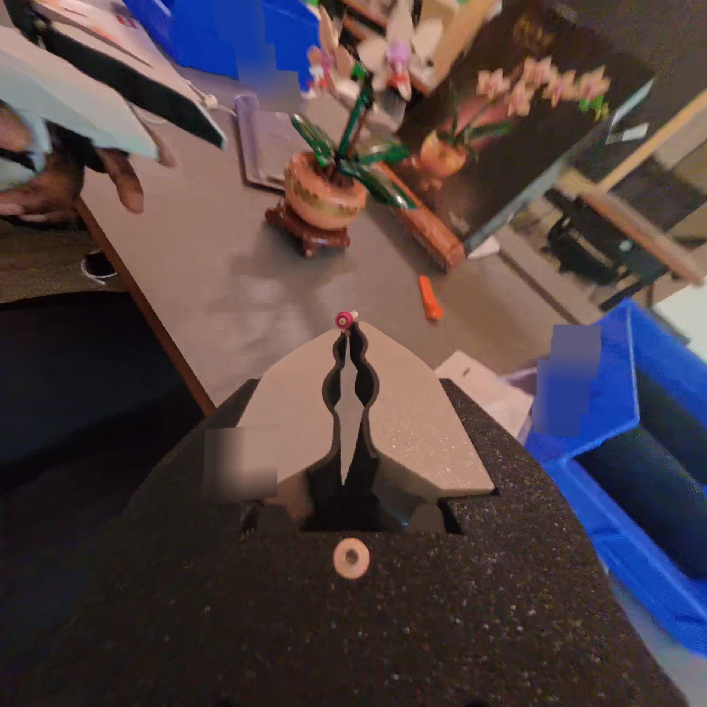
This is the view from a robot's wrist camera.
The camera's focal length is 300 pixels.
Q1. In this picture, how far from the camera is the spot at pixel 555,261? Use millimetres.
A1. about 2949 mm

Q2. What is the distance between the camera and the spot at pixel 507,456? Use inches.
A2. about 2.8 in

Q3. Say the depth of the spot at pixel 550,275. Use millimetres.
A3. about 633 mm

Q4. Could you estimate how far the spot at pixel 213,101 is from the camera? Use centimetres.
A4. about 39.0 cm

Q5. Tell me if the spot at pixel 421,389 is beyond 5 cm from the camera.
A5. yes

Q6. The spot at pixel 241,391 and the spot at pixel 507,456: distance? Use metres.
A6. about 0.074 m

